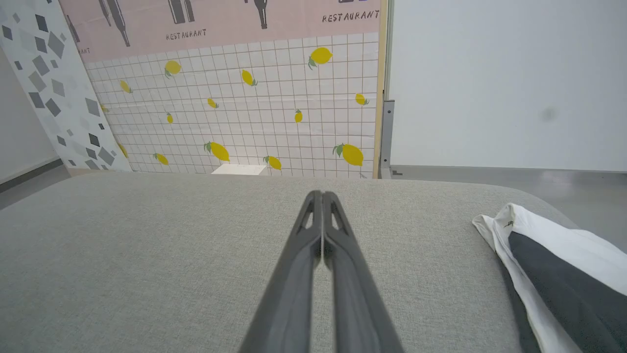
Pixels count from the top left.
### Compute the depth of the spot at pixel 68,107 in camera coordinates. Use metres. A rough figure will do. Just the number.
1.11

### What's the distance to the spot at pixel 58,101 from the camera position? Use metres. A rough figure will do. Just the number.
1.11

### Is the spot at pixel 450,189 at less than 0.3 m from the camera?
no

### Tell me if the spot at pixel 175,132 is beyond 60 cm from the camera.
yes

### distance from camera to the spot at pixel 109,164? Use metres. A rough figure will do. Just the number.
1.24

